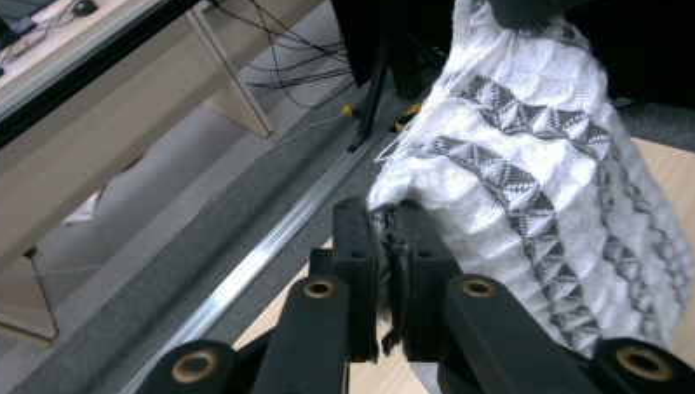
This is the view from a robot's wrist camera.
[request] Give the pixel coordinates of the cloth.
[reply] (533, 182)
